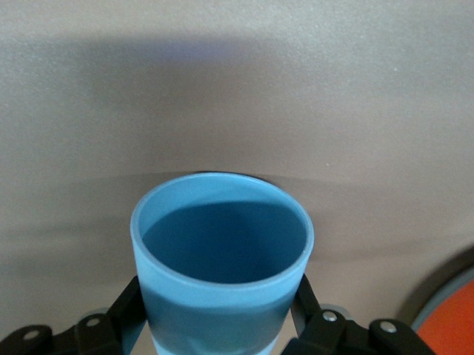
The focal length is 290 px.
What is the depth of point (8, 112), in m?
0.137
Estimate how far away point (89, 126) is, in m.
0.140
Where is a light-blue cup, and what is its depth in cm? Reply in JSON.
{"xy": [223, 240], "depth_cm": 16.9}
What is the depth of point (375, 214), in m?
0.164
